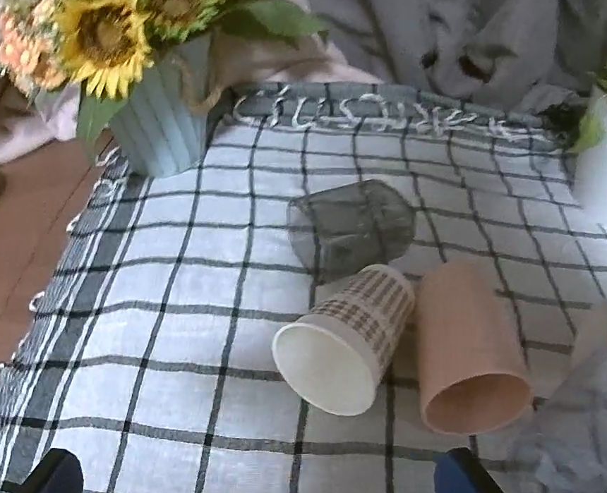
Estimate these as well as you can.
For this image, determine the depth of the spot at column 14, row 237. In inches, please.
16.7 inches.
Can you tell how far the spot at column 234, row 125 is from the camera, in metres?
It's roughly 0.569 metres from the lens.
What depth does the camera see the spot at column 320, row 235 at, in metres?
Maybe 0.398 metres.
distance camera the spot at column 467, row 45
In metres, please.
Somewhere near 0.501 metres.
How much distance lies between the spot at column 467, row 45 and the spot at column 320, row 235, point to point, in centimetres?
That's roughly 34.7 centimetres.
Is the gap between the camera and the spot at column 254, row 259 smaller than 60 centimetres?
Yep.
